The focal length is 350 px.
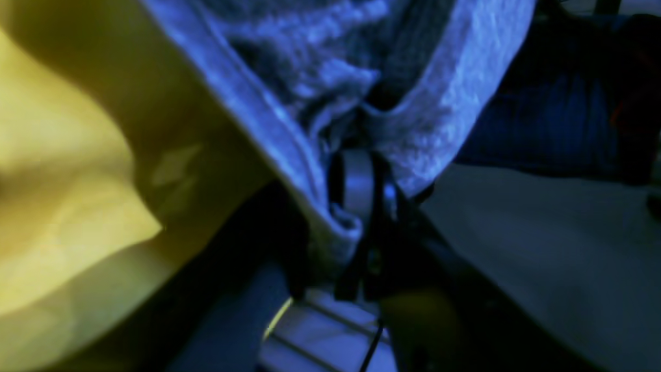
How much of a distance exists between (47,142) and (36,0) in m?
0.024

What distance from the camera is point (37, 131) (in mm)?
65

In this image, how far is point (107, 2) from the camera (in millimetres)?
67

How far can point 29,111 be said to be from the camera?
64mm

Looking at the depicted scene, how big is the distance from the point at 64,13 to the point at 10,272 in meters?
0.050

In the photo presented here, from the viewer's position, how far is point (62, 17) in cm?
6.4

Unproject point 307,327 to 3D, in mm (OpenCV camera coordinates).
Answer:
(-16, 100, 247)

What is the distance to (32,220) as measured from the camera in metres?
0.070

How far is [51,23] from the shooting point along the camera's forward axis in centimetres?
6.3

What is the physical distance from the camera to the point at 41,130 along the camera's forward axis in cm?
6.5

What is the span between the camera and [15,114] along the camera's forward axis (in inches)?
2.46

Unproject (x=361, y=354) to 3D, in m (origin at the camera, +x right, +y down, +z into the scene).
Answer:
(0.021, 0.110, 0.228)
